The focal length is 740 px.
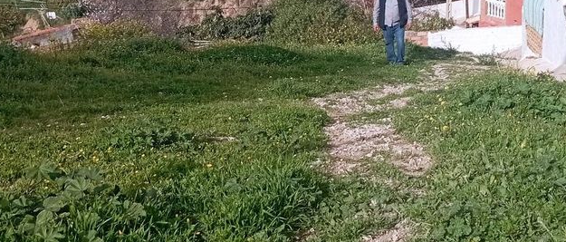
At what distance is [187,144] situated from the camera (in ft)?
21.4

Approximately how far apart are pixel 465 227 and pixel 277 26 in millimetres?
14941

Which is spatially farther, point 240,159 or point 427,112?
point 427,112

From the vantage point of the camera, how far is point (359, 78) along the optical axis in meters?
10.9

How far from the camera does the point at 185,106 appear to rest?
348 inches

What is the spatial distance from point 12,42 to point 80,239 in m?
14.7

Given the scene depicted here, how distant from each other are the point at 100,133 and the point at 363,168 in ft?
8.11

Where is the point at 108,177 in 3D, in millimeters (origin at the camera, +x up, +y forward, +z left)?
(-386, 5402, 1205)

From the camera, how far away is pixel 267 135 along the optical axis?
693 cm

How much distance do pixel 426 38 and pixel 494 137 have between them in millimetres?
14388

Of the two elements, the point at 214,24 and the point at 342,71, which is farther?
the point at 214,24

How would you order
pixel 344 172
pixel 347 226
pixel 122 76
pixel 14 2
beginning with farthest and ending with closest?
pixel 14 2 → pixel 122 76 → pixel 344 172 → pixel 347 226

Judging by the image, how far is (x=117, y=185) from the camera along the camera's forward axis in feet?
15.7

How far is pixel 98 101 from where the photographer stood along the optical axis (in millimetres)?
9188

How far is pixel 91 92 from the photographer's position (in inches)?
386

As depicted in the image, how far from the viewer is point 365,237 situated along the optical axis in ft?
15.0

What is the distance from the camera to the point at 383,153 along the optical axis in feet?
20.5

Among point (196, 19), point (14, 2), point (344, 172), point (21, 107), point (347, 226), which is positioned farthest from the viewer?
point (14, 2)

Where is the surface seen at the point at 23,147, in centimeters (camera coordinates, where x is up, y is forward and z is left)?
(-21, 659, 216)

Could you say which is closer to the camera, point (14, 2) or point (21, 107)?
point (21, 107)

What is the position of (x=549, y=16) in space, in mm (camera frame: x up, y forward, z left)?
(1814, 12343, -4649)

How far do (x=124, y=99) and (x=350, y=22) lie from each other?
30.7 ft

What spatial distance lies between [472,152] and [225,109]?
3.42 metres
